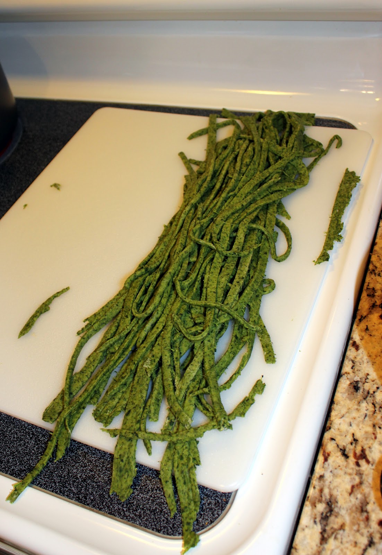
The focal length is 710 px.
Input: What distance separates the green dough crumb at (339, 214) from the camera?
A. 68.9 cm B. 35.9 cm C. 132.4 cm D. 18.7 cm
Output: A
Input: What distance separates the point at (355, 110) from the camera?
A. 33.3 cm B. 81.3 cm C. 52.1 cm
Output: B
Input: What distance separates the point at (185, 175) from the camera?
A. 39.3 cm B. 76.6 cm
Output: B
